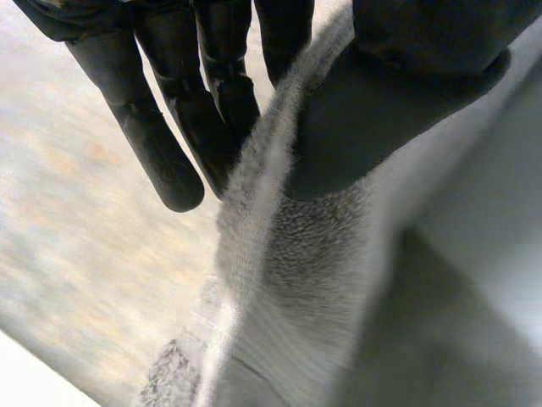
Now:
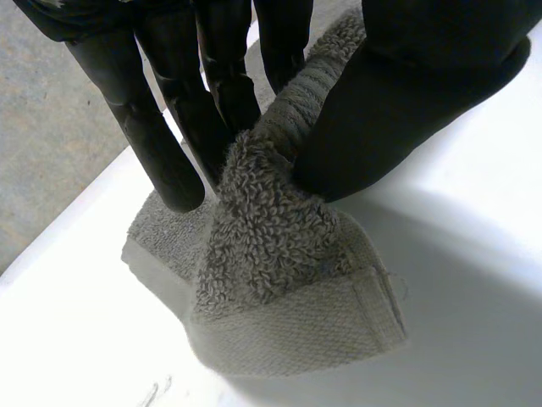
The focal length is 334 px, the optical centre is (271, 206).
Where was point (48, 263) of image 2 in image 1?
out of view
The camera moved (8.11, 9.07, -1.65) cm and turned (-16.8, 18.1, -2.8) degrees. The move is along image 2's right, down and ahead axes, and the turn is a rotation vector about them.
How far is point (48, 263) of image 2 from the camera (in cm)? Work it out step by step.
In image 1: out of view, so can't triangulate
Depth ~ 47.1 cm
